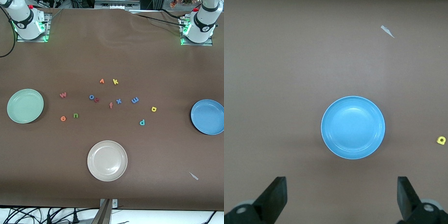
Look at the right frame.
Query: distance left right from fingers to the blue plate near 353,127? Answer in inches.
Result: 0.2 in to the right
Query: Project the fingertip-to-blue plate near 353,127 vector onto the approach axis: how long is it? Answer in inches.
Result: 17.0 in
